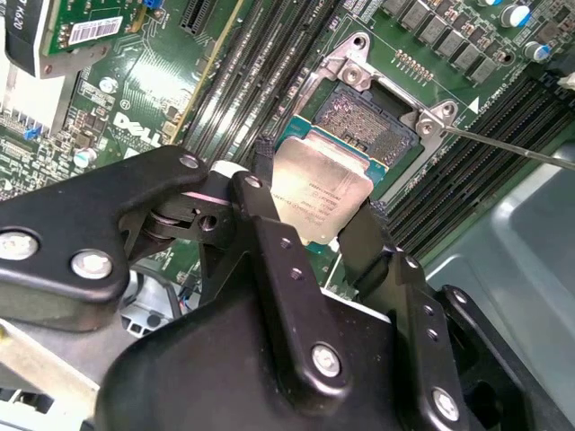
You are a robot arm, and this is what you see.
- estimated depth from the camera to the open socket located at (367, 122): 0.179 m
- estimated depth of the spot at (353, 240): 0.146 m
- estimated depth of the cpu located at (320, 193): 0.147 m
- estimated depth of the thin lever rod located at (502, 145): 0.140 m
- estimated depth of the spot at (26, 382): 0.060 m
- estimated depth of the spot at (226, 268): 0.096 m
